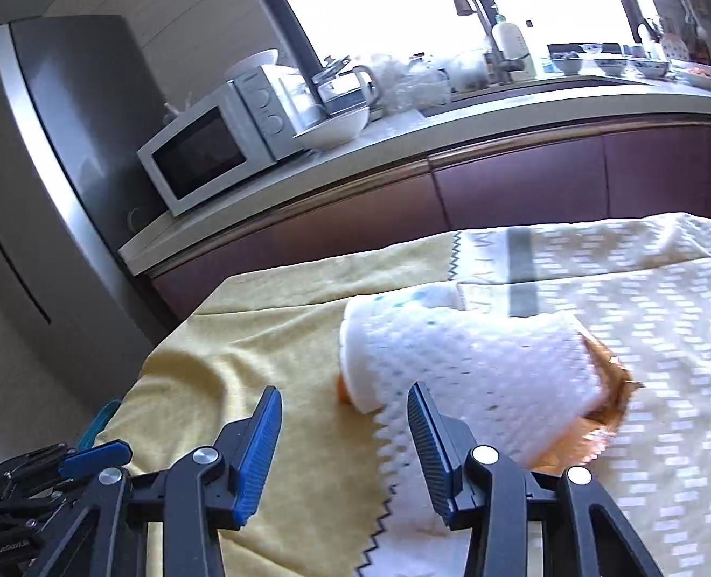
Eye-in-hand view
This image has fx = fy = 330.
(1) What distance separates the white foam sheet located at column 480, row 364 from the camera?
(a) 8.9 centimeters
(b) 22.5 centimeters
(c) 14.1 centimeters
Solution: c
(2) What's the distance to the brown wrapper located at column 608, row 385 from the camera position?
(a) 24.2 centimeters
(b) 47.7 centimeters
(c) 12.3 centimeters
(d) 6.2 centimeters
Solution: c
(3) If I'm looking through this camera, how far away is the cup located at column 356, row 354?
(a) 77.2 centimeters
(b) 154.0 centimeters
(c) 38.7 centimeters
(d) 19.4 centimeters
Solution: d
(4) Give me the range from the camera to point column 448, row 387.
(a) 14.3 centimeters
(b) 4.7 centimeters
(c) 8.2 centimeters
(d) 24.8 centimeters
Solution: a
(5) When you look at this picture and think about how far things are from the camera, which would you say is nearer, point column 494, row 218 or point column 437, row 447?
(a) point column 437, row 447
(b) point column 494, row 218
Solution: a
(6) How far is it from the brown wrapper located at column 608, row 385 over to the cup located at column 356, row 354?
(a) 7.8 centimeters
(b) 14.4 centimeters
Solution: b
